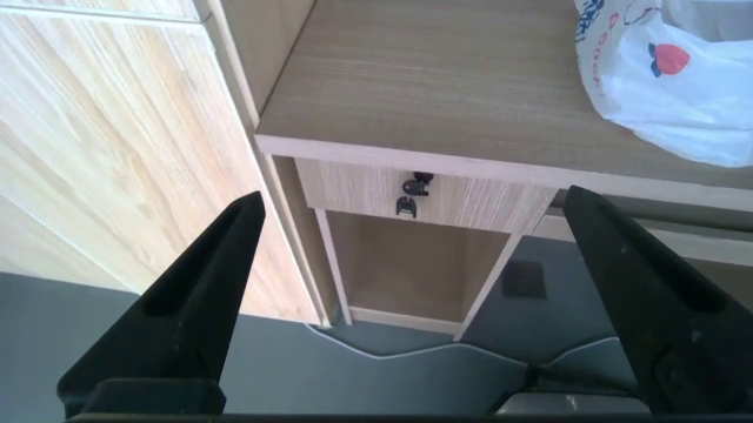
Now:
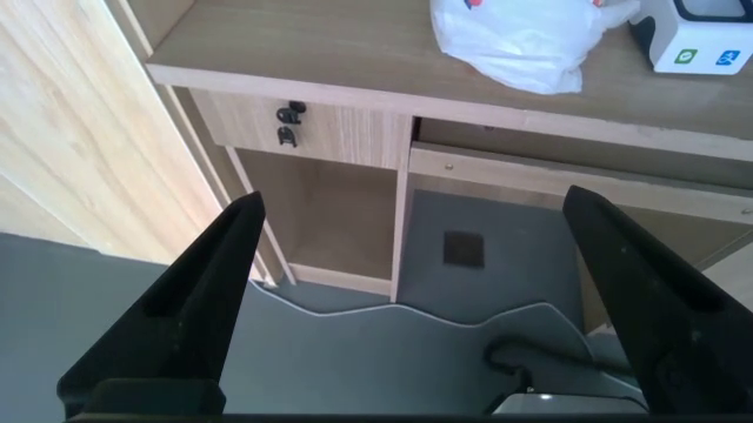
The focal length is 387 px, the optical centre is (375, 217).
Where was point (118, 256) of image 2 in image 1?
hidden
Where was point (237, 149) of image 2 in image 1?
[327, 211]
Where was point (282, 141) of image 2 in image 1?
[400, 210]
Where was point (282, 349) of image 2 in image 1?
[345, 398]
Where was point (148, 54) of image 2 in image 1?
[254, 124]
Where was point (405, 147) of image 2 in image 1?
[538, 214]
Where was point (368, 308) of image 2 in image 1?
[430, 348]
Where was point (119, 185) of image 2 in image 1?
[181, 240]
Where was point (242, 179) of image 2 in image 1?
[325, 238]
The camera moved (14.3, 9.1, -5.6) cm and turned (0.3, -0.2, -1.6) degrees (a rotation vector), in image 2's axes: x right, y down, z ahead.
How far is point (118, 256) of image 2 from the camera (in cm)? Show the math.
Same point in image 1: hidden, so can't triangulate
Depth ≈ 104.5 cm
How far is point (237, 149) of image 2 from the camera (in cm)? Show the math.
Same point in image 1: (327, 211)
Lens distortion: small
With the camera's turn undone = (327, 211) rotated by (-0.3, 0.2, 1.6) degrees = (329, 212)
Shift in x = 329 - 237 = 92 px
Pixels from centre = 329 - 375 = -46 px
Depth = (focal length × move right - pixels from centre × move ahead) / shift = (387 × 14.3 - (-46) × (-5.6)) / 92 = (5534.1 - 257.6) / 92 = 5276.5 / 92 = 57.4 cm
